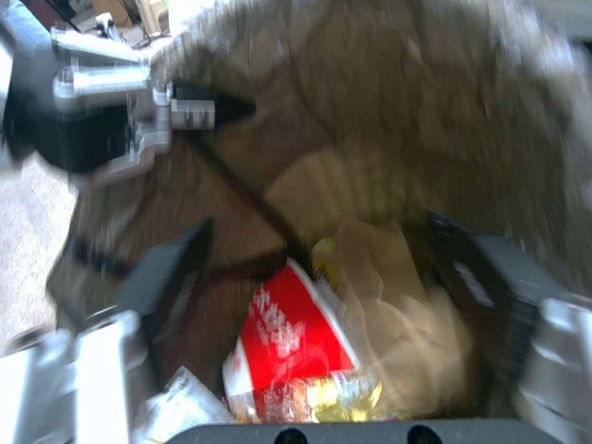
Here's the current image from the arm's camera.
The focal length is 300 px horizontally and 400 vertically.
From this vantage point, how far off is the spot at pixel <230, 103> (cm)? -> ~21.7 centimetres.
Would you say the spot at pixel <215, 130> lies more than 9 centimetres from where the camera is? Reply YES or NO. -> YES.
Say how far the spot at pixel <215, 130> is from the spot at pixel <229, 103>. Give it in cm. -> ~1.9 centimetres.
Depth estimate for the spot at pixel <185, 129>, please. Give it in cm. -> ~21.3 centimetres.
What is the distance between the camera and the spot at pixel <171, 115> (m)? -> ~0.204 metres.
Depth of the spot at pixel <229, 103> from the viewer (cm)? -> ~21.7 centimetres.
